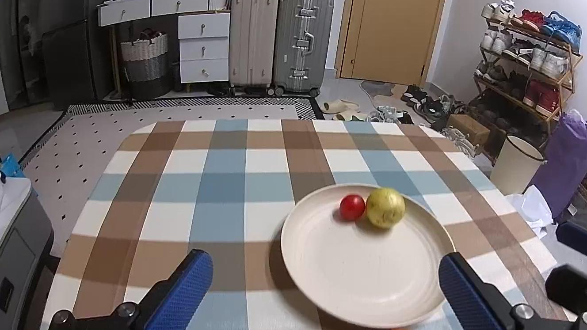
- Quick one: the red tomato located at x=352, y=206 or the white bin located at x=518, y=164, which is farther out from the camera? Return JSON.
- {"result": "white bin"}
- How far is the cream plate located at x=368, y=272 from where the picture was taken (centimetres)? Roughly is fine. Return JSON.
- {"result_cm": 27}
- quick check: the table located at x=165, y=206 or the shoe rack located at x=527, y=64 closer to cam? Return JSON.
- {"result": "table"}
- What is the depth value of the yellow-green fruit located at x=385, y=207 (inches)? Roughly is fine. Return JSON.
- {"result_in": 12}
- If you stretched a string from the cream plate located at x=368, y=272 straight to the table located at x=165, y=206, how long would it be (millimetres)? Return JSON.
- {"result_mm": 262}
